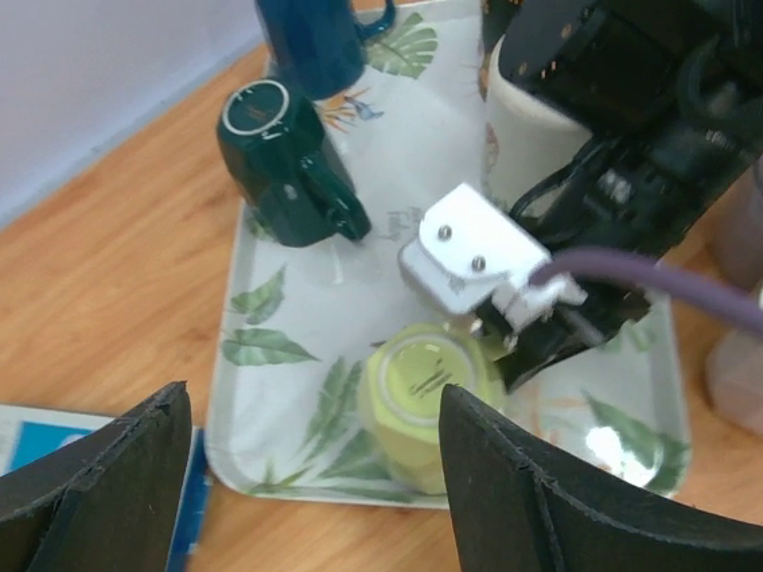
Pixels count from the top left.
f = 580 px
### The handle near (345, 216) won't move. To reach it, does the leaf-print tray near (322, 302) go up or down in the image?
up

### Which is it in the photo: is the leaf-print tray near (322, 302) up or down from the dark green mug?
down

### Does a leftward translation of the gripper move it toward the dark green mug?
yes

### Which side should the gripper move toward to increase its distance from the handle?
left

